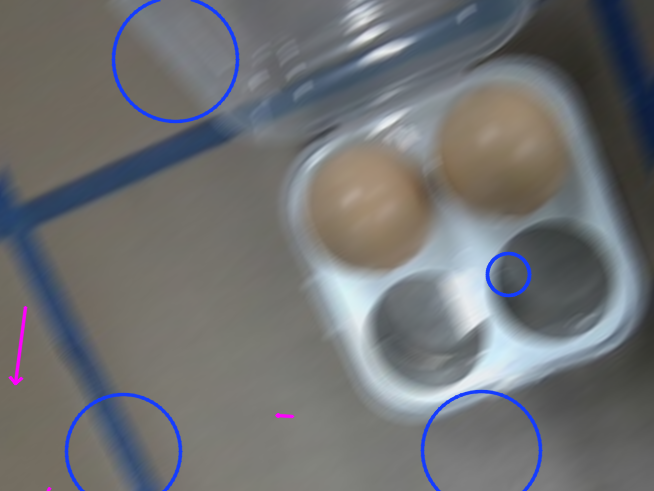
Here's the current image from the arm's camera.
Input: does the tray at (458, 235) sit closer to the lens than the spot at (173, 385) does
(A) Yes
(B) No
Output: (A) Yes
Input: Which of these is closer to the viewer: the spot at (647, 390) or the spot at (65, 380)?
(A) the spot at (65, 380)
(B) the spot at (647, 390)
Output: (B) the spot at (647, 390)
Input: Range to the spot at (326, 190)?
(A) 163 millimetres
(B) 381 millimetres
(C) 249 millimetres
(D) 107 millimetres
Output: (C) 249 millimetres
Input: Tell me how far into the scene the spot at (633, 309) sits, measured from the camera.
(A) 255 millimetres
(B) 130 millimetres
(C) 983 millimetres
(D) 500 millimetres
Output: (A) 255 millimetres
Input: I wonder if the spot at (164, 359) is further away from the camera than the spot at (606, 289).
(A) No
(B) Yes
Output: (B) Yes
